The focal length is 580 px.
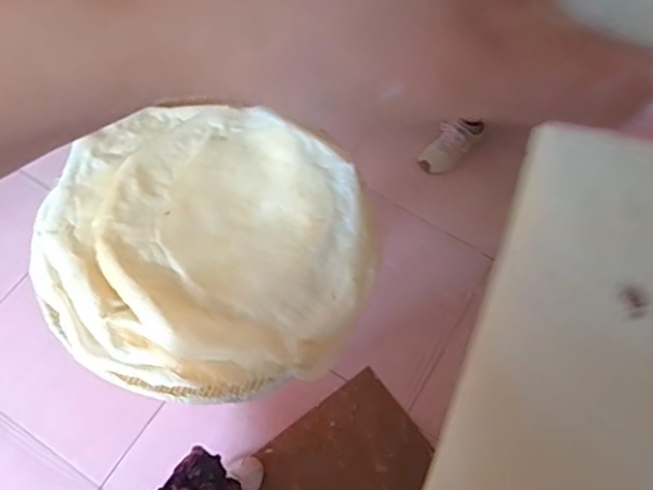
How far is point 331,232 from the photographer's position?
941mm

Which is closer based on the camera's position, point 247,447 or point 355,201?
point 355,201

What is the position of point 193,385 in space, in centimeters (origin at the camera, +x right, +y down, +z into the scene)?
(-19.5, 20.7, 85.8)

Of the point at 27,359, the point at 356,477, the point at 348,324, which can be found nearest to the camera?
the point at 348,324

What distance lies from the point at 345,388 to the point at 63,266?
28.49 inches

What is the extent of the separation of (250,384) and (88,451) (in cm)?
71.2

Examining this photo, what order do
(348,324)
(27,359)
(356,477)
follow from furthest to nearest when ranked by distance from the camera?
(27,359)
(356,477)
(348,324)

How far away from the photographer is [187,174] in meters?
0.976

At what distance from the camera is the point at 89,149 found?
98.3 cm

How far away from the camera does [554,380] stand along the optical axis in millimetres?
257

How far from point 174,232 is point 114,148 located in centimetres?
20.1

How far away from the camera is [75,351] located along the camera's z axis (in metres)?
0.843

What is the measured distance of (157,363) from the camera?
85.5 centimetres

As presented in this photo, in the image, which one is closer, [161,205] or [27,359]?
[161,205]

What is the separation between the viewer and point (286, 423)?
1347 millimetres

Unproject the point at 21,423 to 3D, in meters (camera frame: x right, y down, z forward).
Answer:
(-0.719, 0.421, 1.376)

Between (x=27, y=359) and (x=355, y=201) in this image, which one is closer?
(x=355, y=201)

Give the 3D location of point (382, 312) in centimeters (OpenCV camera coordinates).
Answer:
(13.4, 16.1, 139.2)

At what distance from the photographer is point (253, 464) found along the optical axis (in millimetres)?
1298

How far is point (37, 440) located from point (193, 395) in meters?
0.729

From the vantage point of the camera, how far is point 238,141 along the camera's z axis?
1000 millimetres

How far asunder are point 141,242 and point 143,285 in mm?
81

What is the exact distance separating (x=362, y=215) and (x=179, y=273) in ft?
1.010
